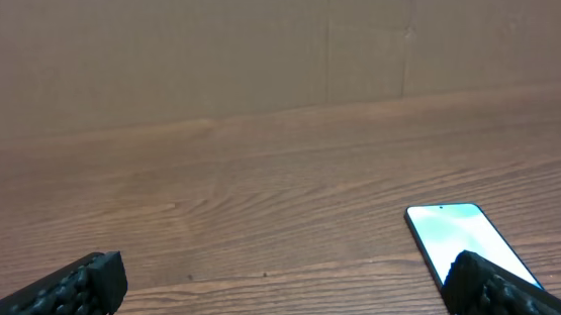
> depth of the spot at x=87, y=69
Give it in centimetres. A rough figure will do.
54 cm
> Which has the larger distance to the camera, the spot at x=385, y=81 or the spot at x=37, y=161?
the spot at x=385, y=81
> How far from the camera would you say the spot at x=113, y=121 is? Give it in centimetres. A rough figure will do.
59 cm
